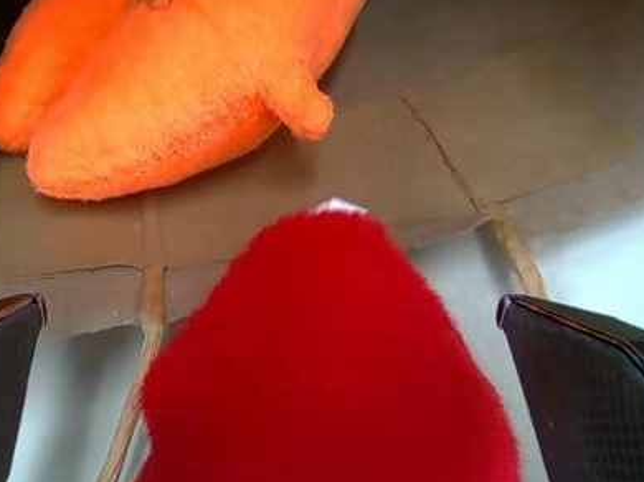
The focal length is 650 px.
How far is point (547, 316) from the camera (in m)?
0.09
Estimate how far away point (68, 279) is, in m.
0.15
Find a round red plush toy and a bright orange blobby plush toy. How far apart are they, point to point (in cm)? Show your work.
Round red plush toy: at (324, 425), depth: about 9.2 cm
Bright orange blobby plush toy: at (175, 28), depth: about 14.5 cm
Offset across the image: about 7.8 cm
Depth offset = 14.5 - 9.2 = 5.3 cm
Distance = sqrt(offset across the image^2 + depth offset^2) = sqrt(7.8^2 + 5.3^2) = 9.4 cm
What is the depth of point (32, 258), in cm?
15.4
